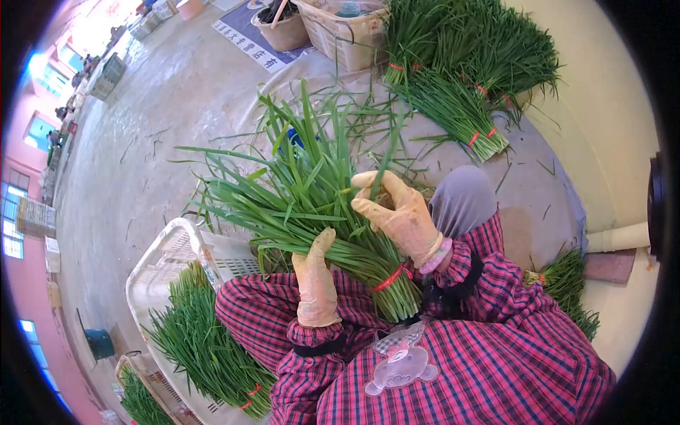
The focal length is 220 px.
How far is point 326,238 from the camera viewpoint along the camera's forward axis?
0.30m

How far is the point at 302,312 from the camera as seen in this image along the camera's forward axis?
274 millimetres

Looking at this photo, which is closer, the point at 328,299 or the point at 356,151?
the point at 328,299

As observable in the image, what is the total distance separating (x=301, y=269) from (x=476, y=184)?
0.989 ft

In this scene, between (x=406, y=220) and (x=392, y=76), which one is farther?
(x=392, y=76)

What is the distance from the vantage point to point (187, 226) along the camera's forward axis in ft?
1.44

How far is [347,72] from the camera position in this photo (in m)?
0.91

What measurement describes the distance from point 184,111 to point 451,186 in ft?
4.60

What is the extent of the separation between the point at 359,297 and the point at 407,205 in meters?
0.25

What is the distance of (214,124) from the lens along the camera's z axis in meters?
0.94

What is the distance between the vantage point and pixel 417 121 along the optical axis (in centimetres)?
78.2

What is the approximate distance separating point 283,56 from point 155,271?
4.011 ft

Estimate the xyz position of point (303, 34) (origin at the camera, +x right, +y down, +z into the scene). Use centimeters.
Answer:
(-16.0, -92.5, 89.0)

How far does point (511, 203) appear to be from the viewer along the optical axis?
2.219 ft

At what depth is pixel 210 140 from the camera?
3.045 feet

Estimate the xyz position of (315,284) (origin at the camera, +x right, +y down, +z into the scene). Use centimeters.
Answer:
(-2.2, 10.1, 27.4)

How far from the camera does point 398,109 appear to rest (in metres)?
0.80

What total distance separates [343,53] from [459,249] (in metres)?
0.88

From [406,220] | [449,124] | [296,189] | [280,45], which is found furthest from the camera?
[280,45]

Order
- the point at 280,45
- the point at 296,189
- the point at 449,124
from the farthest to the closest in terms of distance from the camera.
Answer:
1. the point at 280,45
2. the point at 449,124
3. the point at 296,189

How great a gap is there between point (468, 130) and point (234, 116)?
3.448ft

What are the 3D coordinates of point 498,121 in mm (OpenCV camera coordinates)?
(785, -410, 755)

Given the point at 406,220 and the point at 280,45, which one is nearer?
the point at 406,220
